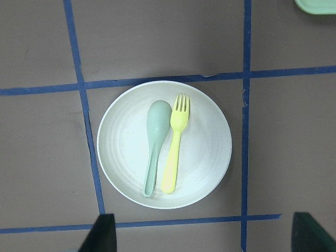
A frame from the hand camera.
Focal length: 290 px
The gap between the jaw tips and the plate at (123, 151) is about 12.7 in.
